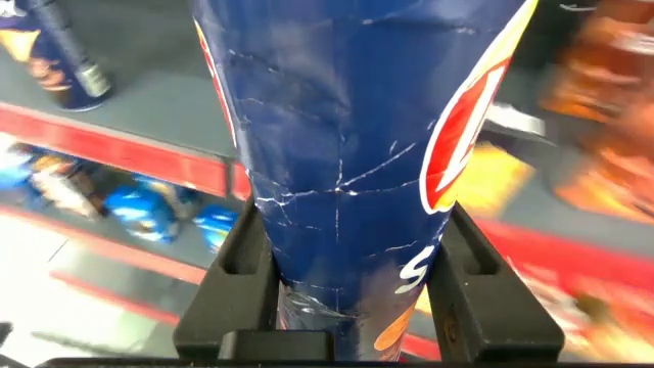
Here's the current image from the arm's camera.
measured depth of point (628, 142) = 27.4 centimetres
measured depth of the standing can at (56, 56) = 36.1 centimetres
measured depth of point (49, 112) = 41.7 centimetres
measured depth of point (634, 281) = 31.8 centimetres
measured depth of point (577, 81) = 39.4 centimetres
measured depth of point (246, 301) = 7.3 centimetres
